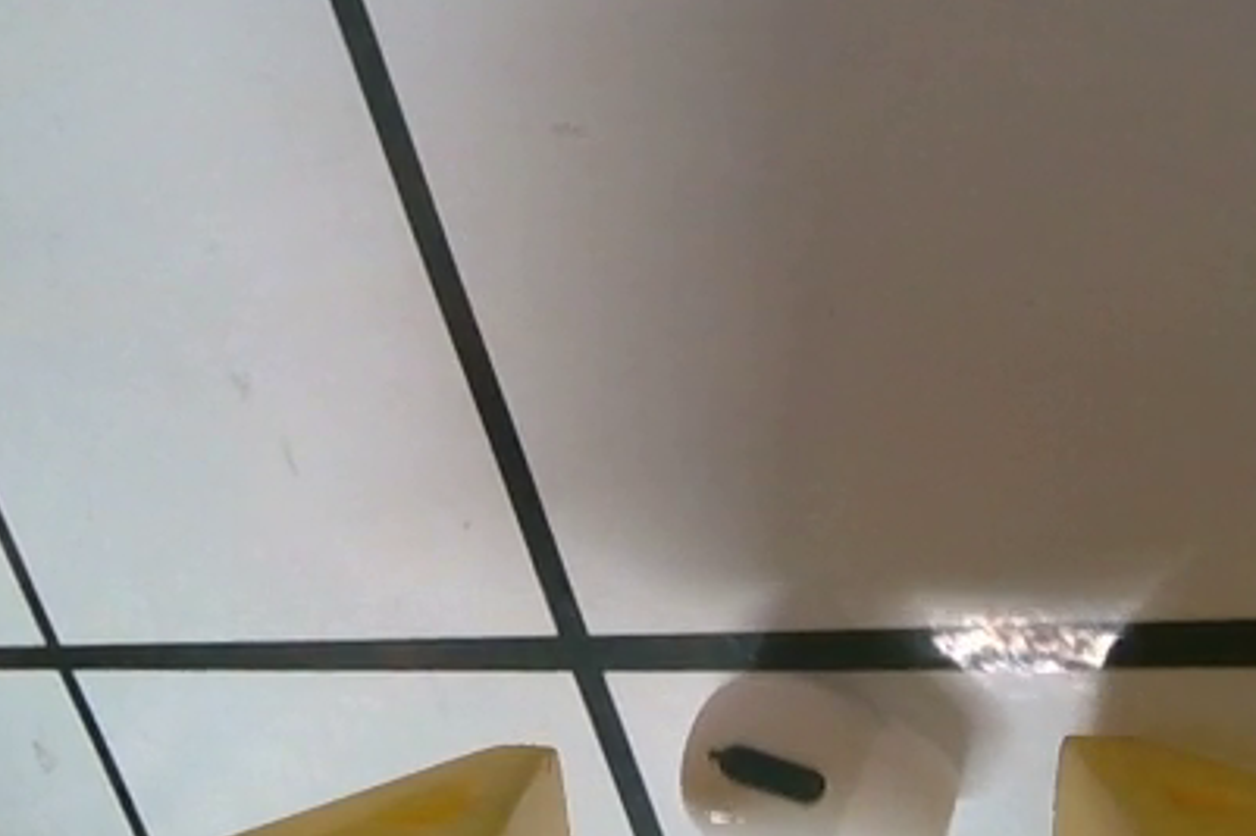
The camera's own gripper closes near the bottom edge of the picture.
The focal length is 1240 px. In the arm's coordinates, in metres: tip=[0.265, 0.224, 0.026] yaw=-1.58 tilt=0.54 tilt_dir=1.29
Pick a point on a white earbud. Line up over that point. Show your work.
White earbud: at (800, 781)
Spot straight below the gripper: (875, 724)
Error right in the picture ≈ -0.005 m
Error up in the picture ≈ -0.004 m
Picture right, in the arm's axes = (cos(yaw), sin(yaw)) = (cos(-1.58), sin(-1.58)) = (-0.009, -1.000)
Picture up, in the arm's axes = (-sin(yaw), cos(yaw)) = (1.000, -0.009)
Move = error right × picture right + error up × picture up = -0.005 × (-0.009, -1.000) + (-0.004) × (1.000, -0.009) = (-0.004, 0.005) m
Goal = tip + move = (0.265, 0.224) + (-0.004, 0.005) = (0.261, 0.229) m
Distance to move = √((-0.004)² + 0.005²) = 0.006 m
Already lined up (within 0.02 m)? 0.006 < 0.02, so yes
